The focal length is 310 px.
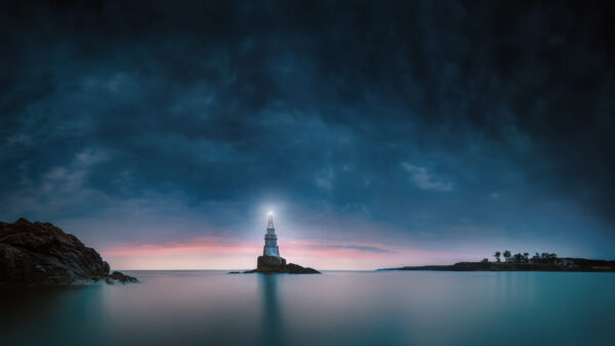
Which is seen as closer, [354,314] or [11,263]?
[354,314]

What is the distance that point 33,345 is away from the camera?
1647 centimetres

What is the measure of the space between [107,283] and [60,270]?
10.7 meters

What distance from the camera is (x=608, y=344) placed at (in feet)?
59.9

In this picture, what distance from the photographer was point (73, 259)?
52.8 metres

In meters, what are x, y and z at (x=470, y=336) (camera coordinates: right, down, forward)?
(10.66, 10.66, 20.38)

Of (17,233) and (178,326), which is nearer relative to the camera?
(178,326)

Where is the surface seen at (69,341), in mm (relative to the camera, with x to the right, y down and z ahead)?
(-13802, 9765, 18094)

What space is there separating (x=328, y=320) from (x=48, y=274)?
4502 centimetres

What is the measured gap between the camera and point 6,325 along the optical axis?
67.8 ft

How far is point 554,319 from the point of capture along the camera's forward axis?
1046 inches

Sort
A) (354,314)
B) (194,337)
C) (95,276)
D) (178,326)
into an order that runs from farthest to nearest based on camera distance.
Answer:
1. (95,276)
2. (354,314)
3. (178,326)
4. (194,337)

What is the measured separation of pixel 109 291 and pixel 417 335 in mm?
44949

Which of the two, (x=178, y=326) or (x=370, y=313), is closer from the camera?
(x=178, y=326)

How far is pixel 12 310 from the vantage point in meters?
25.5

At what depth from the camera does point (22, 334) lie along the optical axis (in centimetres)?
1866

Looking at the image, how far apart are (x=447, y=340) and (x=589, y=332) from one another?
11241 mm

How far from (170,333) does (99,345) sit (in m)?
4.00

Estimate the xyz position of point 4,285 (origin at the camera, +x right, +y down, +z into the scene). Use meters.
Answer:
(-40.48, 15.00, 41.75)

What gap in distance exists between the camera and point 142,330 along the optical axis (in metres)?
21.5

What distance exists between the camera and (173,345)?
17.3 meters

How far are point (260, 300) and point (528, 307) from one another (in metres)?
31.6

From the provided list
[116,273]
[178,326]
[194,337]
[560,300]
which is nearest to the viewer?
[194,337]
